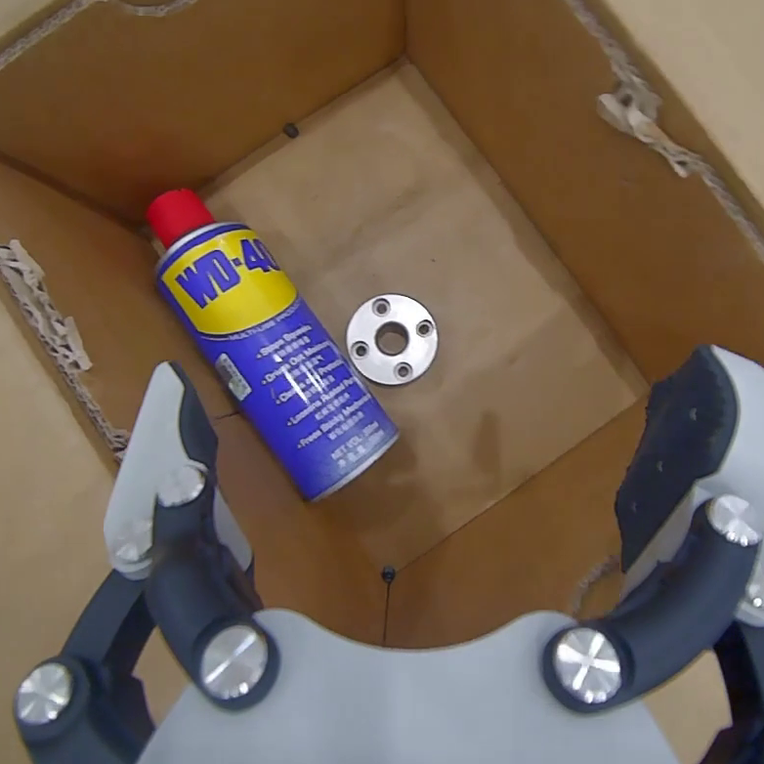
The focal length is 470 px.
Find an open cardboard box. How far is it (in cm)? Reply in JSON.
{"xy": [700, 89], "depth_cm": 15.9}
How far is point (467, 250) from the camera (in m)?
0.315
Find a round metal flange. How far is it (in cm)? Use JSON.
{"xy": [393, 340], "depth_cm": 30.3}
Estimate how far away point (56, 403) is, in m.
0.151
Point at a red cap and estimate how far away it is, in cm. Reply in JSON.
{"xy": [180, 217], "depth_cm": 26.5}
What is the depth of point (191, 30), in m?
0.205
